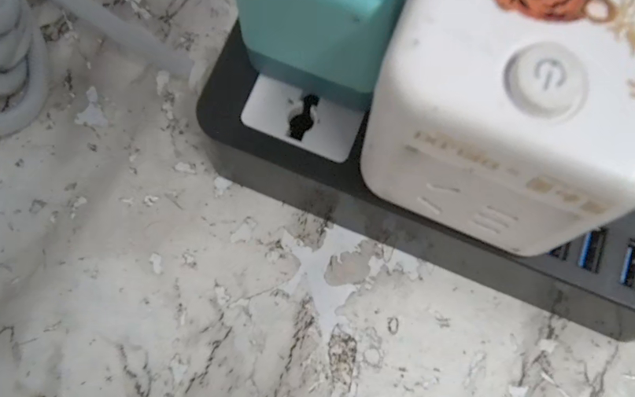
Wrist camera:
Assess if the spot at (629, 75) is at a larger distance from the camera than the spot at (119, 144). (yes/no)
No
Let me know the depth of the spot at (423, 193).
5.1 in
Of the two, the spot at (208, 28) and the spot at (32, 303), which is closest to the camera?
The spot at (32, 303)
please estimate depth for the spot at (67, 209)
7.2 in
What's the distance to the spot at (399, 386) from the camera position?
6.6 in
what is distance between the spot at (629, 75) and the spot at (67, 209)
6.6 in
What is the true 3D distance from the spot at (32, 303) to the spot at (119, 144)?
2.3 in
